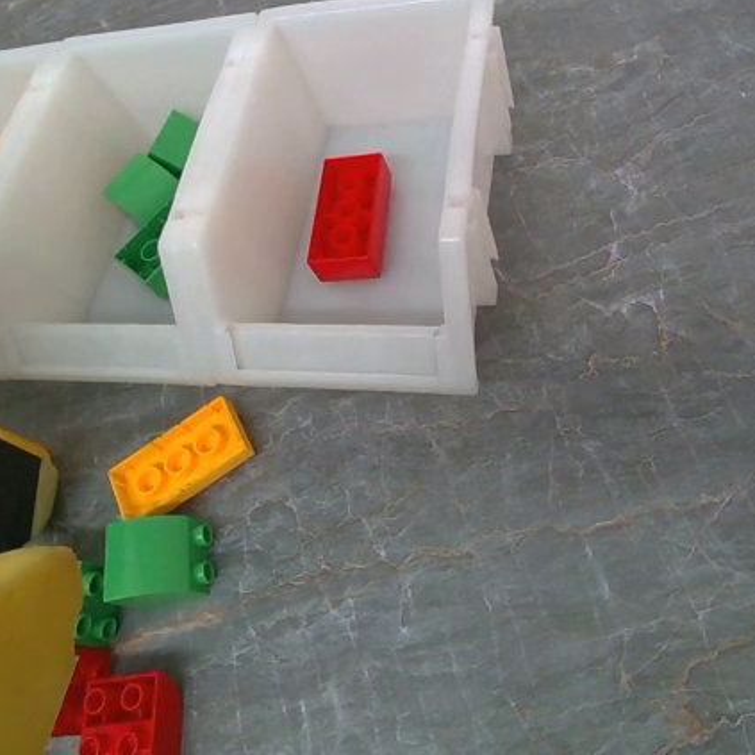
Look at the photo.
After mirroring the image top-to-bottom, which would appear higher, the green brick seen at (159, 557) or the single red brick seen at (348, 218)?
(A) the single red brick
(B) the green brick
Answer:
(B)
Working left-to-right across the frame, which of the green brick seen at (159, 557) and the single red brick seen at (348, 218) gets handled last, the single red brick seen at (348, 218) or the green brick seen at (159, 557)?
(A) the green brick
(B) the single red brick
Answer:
(B)
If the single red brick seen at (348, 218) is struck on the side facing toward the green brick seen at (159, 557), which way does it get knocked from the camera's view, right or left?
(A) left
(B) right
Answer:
(B)
